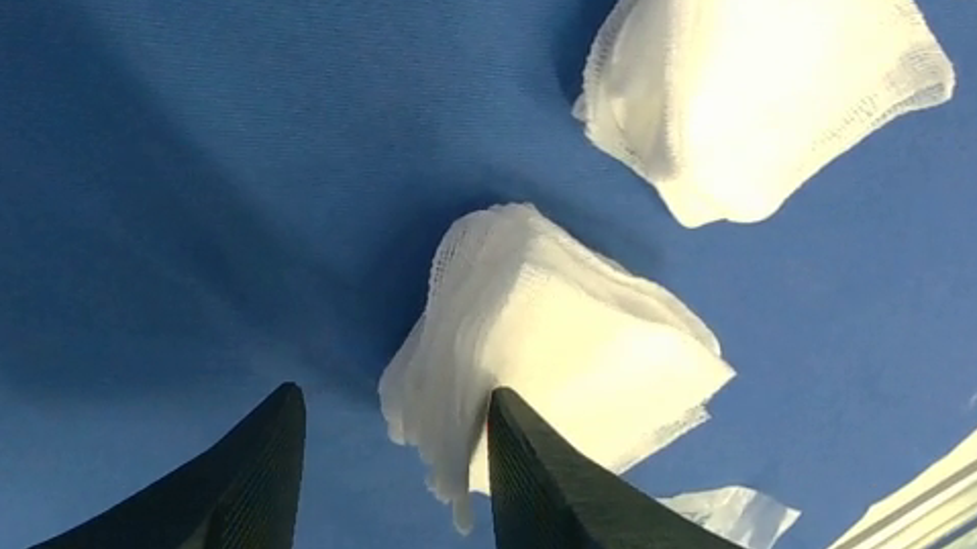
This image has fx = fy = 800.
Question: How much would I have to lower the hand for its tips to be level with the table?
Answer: 0.021 meters

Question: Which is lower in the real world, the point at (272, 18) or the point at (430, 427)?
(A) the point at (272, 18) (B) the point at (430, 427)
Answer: (A) the point at (272, 18)

